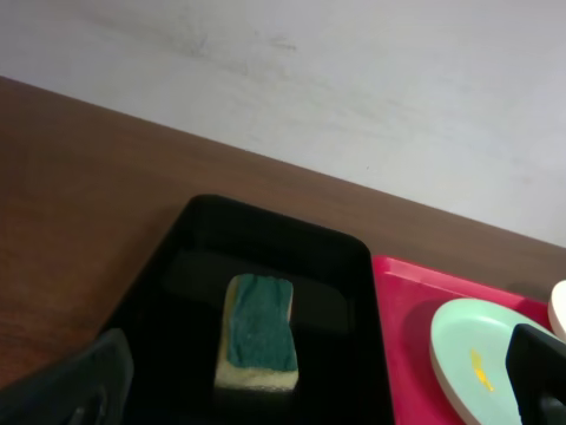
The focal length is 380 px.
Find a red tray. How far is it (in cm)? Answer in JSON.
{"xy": [416, 288], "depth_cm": 43.6}
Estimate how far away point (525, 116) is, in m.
0.596
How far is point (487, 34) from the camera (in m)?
0.537
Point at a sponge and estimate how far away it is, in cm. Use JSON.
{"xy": [256, 361], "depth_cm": 25.4}
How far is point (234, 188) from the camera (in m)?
0.498
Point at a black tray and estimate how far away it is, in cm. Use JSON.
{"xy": [230, 240], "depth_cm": 38.8}
